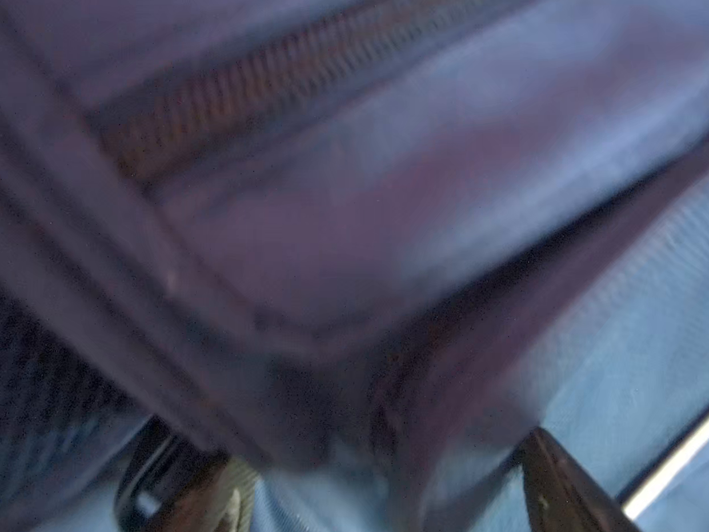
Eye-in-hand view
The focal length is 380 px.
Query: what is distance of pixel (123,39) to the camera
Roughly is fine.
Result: roughly 5 cm
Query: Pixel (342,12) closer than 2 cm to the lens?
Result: no
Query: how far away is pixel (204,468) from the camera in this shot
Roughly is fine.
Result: roughly 8 cm
